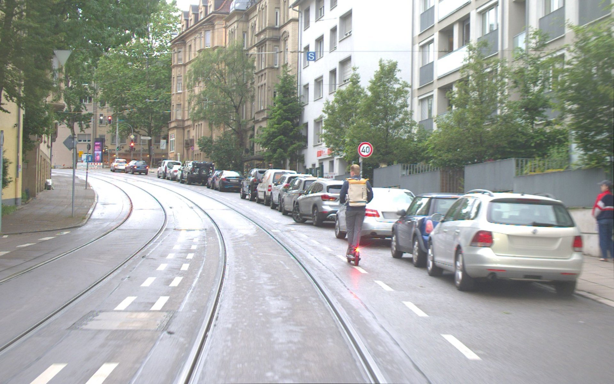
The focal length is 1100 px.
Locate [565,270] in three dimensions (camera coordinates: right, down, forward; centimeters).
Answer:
(360, 113, 1513)

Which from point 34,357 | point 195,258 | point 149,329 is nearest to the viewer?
point 34,357

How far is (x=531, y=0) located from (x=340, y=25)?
104ft

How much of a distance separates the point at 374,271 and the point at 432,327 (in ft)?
24.9

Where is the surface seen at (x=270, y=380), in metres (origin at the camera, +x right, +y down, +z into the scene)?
(-0.26, 1.47, 8.41)

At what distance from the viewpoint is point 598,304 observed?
15.3 m

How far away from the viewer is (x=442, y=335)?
11.2 meters

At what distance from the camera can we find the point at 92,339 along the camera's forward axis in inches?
411

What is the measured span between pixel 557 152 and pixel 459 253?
1896 cm

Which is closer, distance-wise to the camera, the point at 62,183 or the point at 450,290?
the point at 450,290

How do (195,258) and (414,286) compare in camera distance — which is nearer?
(414,286)

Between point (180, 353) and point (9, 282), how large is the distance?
23.7 ft

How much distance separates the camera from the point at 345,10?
72.8 meters

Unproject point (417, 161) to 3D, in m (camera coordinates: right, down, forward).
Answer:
(5.10, -1.22, 49.64)

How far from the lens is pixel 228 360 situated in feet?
30.6

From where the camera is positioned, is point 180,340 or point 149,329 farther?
point 149,329

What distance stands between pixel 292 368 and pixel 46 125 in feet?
155

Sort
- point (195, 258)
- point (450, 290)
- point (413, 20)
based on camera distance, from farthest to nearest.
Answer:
point (413, 20), point (195, 258), point (450, 290)

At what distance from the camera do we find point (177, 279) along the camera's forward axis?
16691mm

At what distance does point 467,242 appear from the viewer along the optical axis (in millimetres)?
16431

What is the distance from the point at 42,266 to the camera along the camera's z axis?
62.3 ft

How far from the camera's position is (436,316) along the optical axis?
1277cm

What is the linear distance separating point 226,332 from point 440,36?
45.9m
